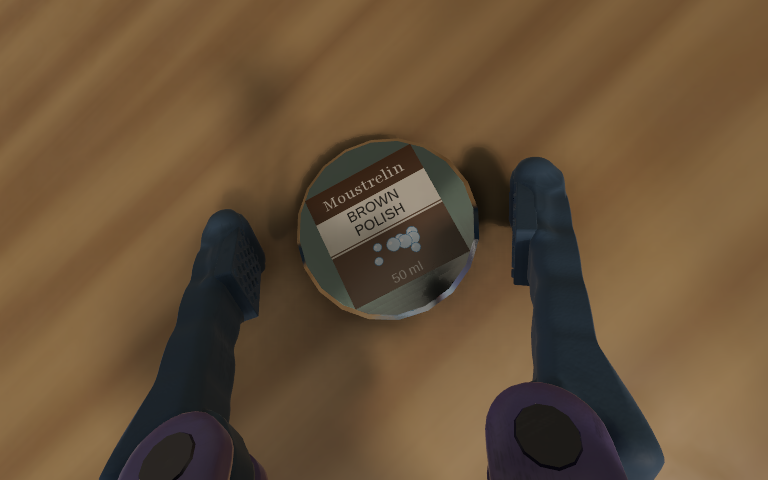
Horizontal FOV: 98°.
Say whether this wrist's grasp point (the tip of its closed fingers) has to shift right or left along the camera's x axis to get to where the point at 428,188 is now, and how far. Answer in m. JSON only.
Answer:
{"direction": "right", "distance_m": 0.020}

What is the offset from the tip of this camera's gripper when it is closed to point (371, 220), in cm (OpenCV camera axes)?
(-0.2, 0.3, -0.6)

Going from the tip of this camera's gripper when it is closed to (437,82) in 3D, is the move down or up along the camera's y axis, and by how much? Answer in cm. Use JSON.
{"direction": "up", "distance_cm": 6.3}

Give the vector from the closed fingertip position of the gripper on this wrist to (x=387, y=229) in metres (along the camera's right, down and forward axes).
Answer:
(0.004, 0.006, -0.007)

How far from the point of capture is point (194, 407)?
72 millimetres

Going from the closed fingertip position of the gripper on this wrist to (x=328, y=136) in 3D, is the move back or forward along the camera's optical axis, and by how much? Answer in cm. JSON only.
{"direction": "forward", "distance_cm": 2.6}

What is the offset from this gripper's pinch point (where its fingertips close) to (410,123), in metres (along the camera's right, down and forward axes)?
(0.015, -0.044, 0.021)

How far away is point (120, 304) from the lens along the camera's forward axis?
0.166 meters

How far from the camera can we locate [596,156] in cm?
14.2

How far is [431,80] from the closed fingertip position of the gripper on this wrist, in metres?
0.073

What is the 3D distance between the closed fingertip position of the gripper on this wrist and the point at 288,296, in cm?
5.8

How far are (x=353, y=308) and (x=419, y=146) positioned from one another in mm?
67

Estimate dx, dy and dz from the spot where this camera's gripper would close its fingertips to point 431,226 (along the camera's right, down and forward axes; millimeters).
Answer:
(20, 5, -10)

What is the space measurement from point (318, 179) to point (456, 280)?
0.220ft

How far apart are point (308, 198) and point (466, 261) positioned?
2.61 inches

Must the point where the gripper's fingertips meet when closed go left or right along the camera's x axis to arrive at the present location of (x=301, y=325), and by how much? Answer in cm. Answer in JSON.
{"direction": "left", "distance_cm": 3.4}

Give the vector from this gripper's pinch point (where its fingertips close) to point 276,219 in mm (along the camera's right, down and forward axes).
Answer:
(-48, 1, 25)

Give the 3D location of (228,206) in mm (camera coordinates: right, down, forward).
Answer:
(-76, -16, 165)

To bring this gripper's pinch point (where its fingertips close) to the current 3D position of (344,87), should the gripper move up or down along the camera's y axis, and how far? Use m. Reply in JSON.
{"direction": "up", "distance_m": 0.064}

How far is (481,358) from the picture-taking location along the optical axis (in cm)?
13.8
